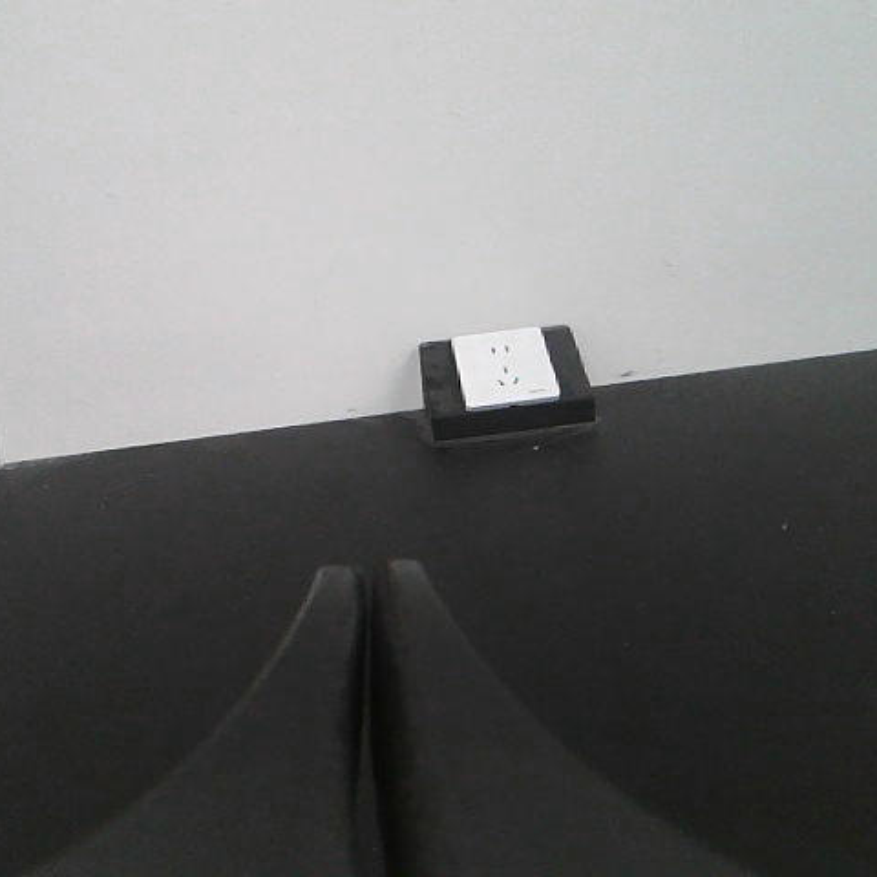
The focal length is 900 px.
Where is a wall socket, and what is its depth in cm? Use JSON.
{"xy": [503, 366], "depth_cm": 82.9}
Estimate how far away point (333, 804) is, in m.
0.067
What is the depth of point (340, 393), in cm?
88.5
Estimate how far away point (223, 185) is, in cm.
80.3
